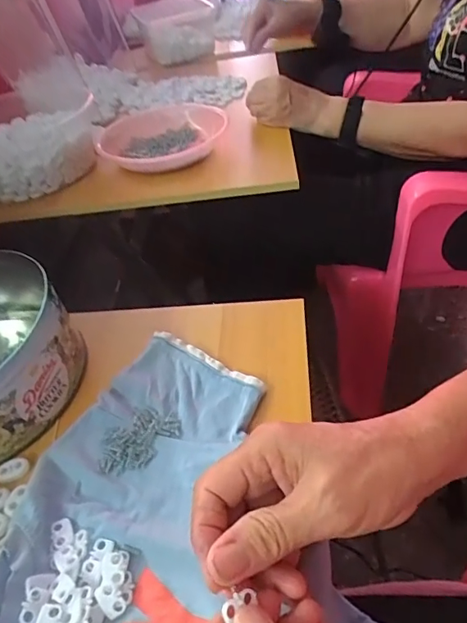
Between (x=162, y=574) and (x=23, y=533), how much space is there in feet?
0.293

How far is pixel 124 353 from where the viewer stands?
437 millimetres

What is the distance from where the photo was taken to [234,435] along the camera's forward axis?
336 mm

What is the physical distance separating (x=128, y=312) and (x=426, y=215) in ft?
1.371

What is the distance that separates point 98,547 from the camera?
0.293 metres

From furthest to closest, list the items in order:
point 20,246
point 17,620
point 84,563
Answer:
1. point 20,246
2. point 84,563
3. point 17,620

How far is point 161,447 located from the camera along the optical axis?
0.344 metres

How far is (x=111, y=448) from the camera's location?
346 millimetres

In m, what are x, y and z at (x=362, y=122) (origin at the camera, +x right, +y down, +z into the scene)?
(0.180, -0.263, 0.677)

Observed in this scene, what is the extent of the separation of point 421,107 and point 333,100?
0.389ft

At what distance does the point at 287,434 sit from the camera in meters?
0.252

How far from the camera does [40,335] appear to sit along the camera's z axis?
1.175 ft

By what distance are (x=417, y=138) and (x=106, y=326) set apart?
19.12 inches

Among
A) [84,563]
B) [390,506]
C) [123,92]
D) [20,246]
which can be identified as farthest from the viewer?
[123,92]

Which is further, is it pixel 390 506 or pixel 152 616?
pixel 152 616

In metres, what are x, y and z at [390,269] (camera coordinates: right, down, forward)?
(0.250, -0.067, 0.774)

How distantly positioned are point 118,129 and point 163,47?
1.459 feet

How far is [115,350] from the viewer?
43.8 cm

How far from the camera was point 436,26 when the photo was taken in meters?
0.719

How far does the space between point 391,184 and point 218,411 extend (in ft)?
1.688

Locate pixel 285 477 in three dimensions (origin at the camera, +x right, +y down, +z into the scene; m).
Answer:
(0.026, 0.083, 0.243)

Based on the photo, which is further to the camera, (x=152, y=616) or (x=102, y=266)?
(x=102, y=266)

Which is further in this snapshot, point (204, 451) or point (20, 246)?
point (20, 246)
